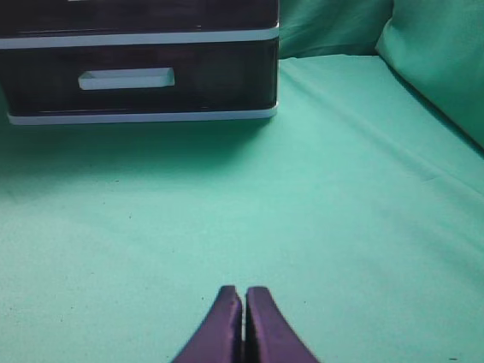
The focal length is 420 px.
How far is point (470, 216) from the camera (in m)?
0.353
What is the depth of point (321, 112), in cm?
51.8
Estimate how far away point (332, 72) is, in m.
0.615
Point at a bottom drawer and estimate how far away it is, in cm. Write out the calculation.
Position in the image: (206, 80)
Edges: (3, 88), (276, 78)
Size in the image = √((276 - 3)² + (88 - 78)²) = 273 px
Physical size ≈ 33.4 cm
Distance from the camera = focal length × physical size / size in the image = 420 × 33.4 / 273 = 51.4 cm
